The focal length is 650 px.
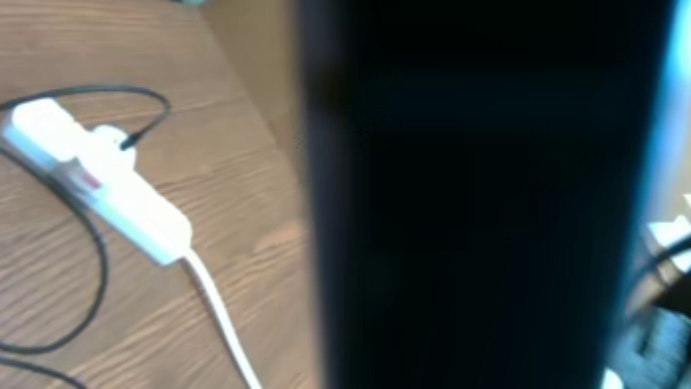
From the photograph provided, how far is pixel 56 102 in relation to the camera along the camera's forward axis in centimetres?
69.5

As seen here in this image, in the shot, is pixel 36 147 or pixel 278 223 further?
pixel 278 223

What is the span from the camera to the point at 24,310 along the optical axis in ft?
1.758

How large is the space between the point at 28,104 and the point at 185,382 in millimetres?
297

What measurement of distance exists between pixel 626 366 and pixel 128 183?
1.986 feet

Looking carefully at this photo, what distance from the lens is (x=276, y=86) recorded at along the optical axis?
1.089 metres

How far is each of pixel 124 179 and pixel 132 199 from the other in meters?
0.040

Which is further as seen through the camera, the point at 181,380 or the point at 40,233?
the point at 181,380

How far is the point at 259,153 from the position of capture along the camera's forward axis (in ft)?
3.336

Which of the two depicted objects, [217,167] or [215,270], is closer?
[215,270]

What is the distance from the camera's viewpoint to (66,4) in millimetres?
793

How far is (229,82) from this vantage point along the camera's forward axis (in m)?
1.052

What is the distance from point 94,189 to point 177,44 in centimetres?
40.1

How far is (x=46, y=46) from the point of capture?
729 mm

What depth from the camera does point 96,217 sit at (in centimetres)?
65.8

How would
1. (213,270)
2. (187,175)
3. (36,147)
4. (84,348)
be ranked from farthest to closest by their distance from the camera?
(187,175) > (213,270) > (36,147) > (84,348)

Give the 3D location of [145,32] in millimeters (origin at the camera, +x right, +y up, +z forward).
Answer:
(-265, 214, 917)

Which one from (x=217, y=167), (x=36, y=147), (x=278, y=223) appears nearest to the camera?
(x=36, y=147)

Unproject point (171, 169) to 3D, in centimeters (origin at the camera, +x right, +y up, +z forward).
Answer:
(-20.7, 2.8, 80.5)

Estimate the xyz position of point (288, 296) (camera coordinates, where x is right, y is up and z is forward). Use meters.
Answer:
(-0.076, -0.141, 0.883)

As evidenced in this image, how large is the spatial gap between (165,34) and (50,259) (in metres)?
0.464

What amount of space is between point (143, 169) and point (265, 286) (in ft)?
0.692

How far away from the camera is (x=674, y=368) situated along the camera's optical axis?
0.156 meters
